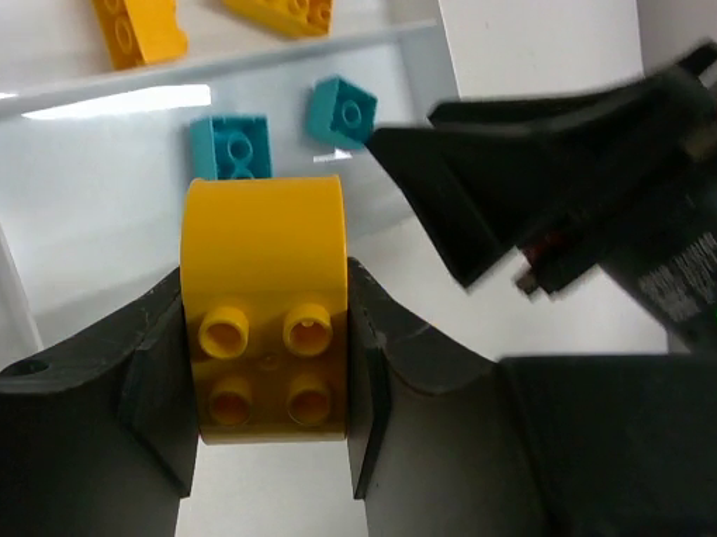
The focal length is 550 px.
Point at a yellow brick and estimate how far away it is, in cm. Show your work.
Position in the image: (263, 242)
Opposite edges: (261, 180), (267, 440)
Size in pixels = sqrt((267 - 261)**2 + (440 - 180)**2) = 260 px
True size ~ 5.5 cm
Depth = focal length * true size / size in pixels = 550 * 5.5 / 260 = 11.6 cm
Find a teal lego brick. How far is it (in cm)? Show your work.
Position in the image: (228, 144)
Opposite edges: (192, 149), (269, 145)
Size in pixels = sqrt((269 - 192)**2 + (149 - 145)**2) = 77 px
True size ~ 3.6 cm
Depth = focal length * true size / size in pixels = 550 * 3.6 / 77 = 25.7 cm
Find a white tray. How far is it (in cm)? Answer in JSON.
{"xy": [69, 146], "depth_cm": 22.8}
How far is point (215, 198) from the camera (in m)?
0.11
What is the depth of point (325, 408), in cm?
11.1
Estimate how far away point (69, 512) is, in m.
0.06
